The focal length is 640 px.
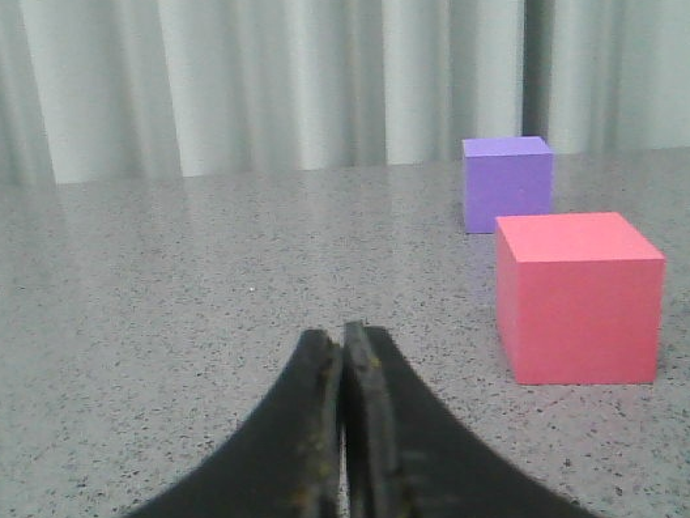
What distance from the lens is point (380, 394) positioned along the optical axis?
0.089m

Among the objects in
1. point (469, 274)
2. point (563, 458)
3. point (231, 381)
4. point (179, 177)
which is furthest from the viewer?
point (179, 177)

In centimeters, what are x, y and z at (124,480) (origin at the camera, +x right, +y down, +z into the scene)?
(-8.5, 8.5, 25.4)

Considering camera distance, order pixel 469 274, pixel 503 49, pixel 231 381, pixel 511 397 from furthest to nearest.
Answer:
pixel 503 49 → pixel 469 274 → pixel 231 381 → pixel 511 397

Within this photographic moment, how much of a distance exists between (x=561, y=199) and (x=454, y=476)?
0.506 meters

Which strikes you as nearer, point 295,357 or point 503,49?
point 295,357

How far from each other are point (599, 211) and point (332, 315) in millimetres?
260

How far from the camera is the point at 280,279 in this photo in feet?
1.398

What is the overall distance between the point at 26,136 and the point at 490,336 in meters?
0.608

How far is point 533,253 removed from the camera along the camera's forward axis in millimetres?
281

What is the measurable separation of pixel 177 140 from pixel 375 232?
32.0 centimetres

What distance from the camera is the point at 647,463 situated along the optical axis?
244 millimetres

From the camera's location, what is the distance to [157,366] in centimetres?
33.2

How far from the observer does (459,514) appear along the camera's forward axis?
6.3cm

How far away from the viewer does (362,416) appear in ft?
0.299

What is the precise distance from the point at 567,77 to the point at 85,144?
0.526 m

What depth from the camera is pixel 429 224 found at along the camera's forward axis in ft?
1.666

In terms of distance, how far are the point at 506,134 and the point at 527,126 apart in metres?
0.038

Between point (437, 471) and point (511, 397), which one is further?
point (511, 397)

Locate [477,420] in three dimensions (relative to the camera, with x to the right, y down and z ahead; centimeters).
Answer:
(5.6, 6.7, 27.4)

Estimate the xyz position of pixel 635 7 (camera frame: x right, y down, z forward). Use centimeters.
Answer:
(30.4, -26.3, 66.4)

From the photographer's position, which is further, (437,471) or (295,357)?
(295,357)

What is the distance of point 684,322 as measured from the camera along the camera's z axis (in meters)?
0.338
